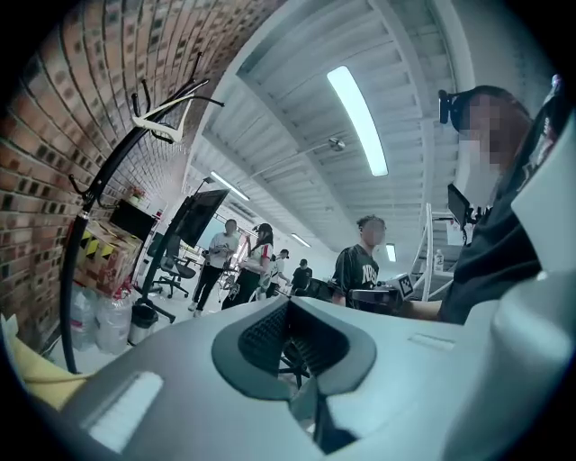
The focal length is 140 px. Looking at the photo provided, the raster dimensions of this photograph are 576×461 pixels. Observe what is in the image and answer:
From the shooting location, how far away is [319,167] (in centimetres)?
205.8

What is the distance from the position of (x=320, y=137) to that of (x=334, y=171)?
0.638m

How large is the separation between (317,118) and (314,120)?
1.81 inches

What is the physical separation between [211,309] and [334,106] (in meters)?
3.165

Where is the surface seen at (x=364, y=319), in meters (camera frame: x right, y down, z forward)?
(0.046, 0.053, 0.066)

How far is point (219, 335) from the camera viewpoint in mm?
54

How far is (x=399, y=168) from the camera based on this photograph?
1478 mm

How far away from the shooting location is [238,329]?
0.199ft

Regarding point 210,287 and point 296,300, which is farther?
point 210,287

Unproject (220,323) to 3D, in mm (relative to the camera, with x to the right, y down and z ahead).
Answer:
(-37, 53, 64)

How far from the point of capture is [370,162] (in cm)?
122.2

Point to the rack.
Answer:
(94, 193)

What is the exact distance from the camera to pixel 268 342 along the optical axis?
0.245 feet

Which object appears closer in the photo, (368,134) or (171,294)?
(368,134)

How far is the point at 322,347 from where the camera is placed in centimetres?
6.7

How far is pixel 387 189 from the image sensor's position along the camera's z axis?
6.140 ft

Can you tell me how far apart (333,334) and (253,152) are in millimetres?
2897
